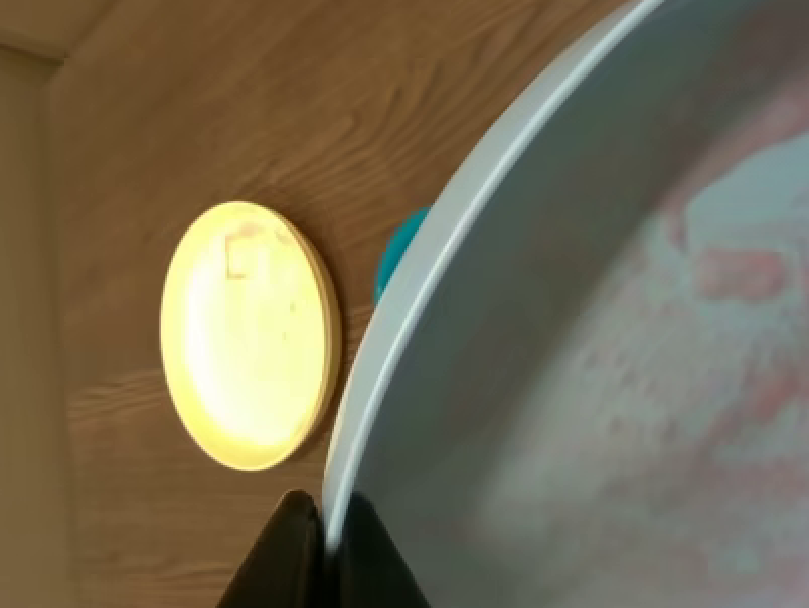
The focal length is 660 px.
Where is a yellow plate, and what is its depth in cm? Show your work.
Position in the image: (248, 300)
Endpoints: (250, 204), (250, 470)
Span in pixels = 470 − 204 = 266 px
Physical span ≈ 18.7 cm
Distance from the camera = focal length × physical span ÷ span in pixels = 660 × 18.7 ÷ 266 = 46.4 cm
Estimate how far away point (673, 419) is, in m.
0.13
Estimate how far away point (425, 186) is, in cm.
37.3
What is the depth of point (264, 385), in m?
0.46
